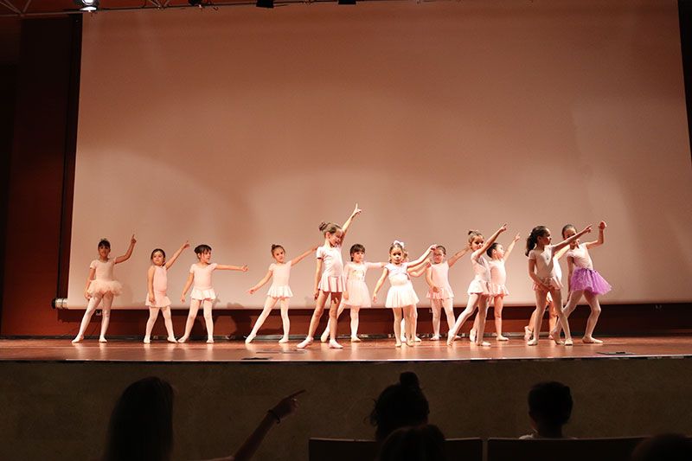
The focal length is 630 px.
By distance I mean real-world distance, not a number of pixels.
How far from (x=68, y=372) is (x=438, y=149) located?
254 inches

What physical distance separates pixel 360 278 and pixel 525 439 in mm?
5741

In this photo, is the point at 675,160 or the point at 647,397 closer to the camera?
the point at 647,397

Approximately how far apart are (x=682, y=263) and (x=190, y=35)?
8.18 metres

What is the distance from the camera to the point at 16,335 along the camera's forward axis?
9539 mm

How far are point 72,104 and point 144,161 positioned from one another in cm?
166

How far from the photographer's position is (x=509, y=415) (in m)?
4.12

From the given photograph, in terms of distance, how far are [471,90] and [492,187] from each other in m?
1.52

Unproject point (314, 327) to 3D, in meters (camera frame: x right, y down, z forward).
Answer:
(-0.38, 1.16, 7.53)

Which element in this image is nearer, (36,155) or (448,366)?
(448,366)

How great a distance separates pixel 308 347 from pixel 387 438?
225 inches

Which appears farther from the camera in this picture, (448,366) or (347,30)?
(347,30)

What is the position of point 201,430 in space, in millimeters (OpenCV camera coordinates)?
(-954, 1316, 4129)

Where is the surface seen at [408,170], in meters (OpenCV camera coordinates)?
(0.94, -0.90, 9.41)

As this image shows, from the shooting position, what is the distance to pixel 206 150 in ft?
31.7

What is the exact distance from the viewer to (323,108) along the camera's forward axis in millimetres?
9586

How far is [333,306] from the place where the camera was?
7.69 meters

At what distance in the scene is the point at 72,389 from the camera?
4.32 meters

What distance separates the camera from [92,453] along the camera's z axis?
4.15m

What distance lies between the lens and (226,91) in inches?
383

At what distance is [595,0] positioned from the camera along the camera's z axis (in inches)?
374
